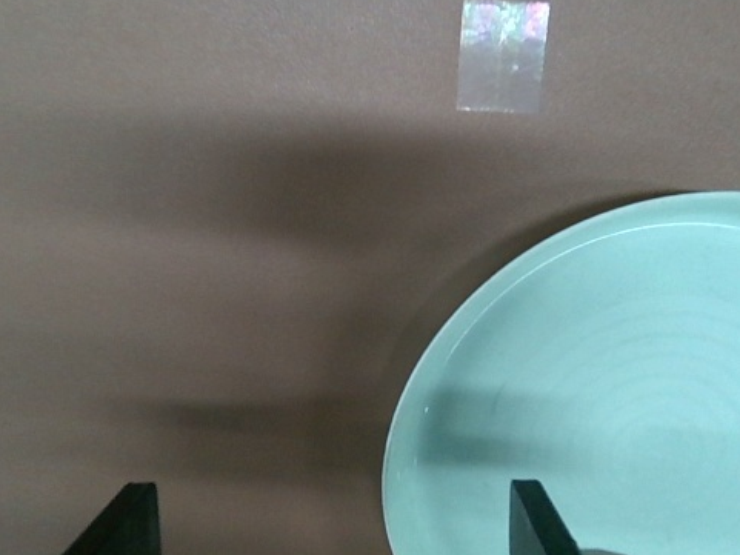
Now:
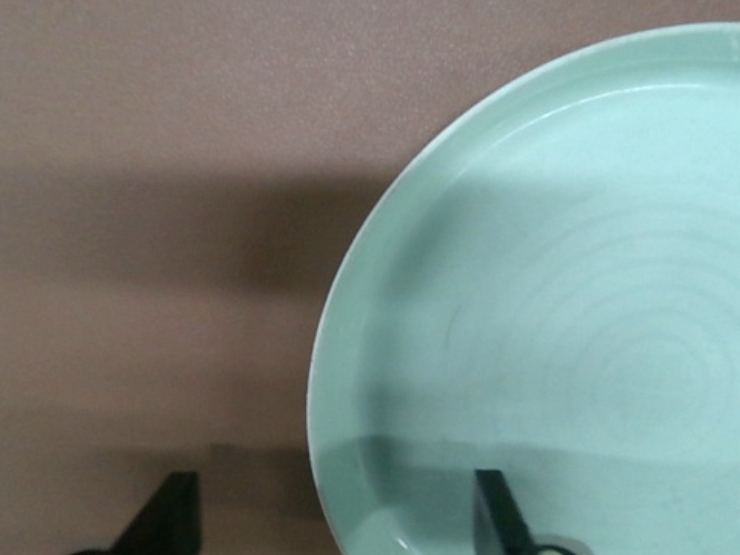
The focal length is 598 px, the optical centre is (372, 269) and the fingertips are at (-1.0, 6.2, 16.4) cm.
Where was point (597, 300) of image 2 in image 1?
[621, 381]
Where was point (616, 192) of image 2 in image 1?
[642, 300]
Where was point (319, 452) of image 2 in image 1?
[388, 465]
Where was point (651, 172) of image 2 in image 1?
[671, 287]
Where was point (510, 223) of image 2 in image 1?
[557, 319]
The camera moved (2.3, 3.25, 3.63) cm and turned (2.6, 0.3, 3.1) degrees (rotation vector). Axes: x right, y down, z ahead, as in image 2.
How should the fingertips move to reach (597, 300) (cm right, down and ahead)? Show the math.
In image 1: (621, 381)
Lens distortion: small
Corrected for the turn = (621, 381) rotated by (-2.6, -0.3, -3.1) degrees = (626, 395)
Parallax in y = 395 - 300 = 95 px
Pixels from centre = 395 - 269 = 126 px
Depth = (focal length · move down - pixels from centre · move ahead) / parallax = (598 · 3.25 - 126 · 3.63) / 95 = (1943.5 - 457.38) / 95 = 1486.12 / 95 = 15.6 cm
Right of the camera = (x - centre x) · depth / focal length = (597 - 372) · 15.6 / 598 = 5.9 cm
Down from the camera = (y - centre y) · depth / focal length = (300 - 269) · 15.6 / 598 = 0.8 cm
Offset = (right, down, depth) - fingertips = (5.9, 0.8, 15.6) - (-1.0, 6.2, 16.4) = (6.9, -5.4, -0.8) cm
Between the fingers? no
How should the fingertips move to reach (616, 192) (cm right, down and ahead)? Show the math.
In image 1: (642, 300)
Lens distortion: small
Corrected for the turn = (642, 300) rotated by (-2.6, -0.3, -3.1) degrees = (641, 313)
Parallax in y = 313 - 192 = 121 px
Pixels from centre = 313 - 269 = 44 px
Depth = (focal length · move down - pixels from centre · move ahead) / parallax = (598 · 3.25 - 44 · 3.63) / 121 = (1943.5 - 159.72) / 121 = 1783.78 / 121 = 14.7 cm
Right of the camera = (x - centre x) · depth / focal length = (616 - 372) · 14.7 / 598 = 6.0 cm
Down from the camera = (y - centre y) · depth / focal length = (192 - 269) · 14.7 / 598 = -1.9 cm
Offset = (right, down, depth) - fingertips = (6.0, -1.9, 14.7) - (-1.0, 6.2, 16.4) = (7.0, -8.1, -1.7) cm
Between the fingers? no
